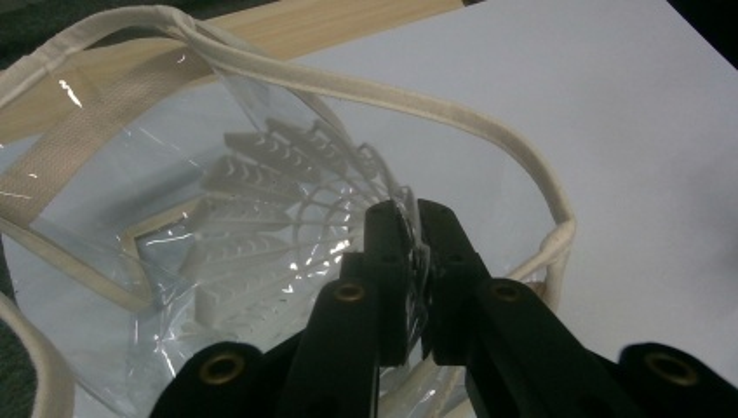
- What's the distance from my viewpoint to the point at (644, 253) (inches)? Format: JSON
- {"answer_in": 14.5}
- Can you measure the point at (543, 216) to the point at (89, 276) (inches)? Format: JSON
- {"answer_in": 14.6}
- Distance of the point at (312, 23) from the lens (inches)? Format: JSON
- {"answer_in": 17.2}
- Measure how much further back the point at (636, 180) is relative to the point at (127, 272). Report lengths in inches. Format: JSON
- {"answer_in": 5.2}
